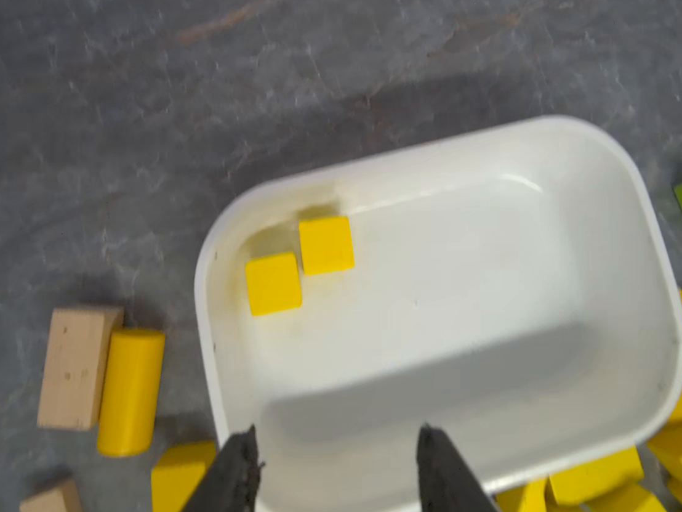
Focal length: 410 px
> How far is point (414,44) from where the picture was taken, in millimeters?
288 mm
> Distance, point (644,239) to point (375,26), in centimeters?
20.8 cm
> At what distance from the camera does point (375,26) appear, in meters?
0.285 m
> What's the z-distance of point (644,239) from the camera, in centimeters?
23.3 cm
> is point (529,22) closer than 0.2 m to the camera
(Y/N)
N
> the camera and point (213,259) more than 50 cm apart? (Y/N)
N
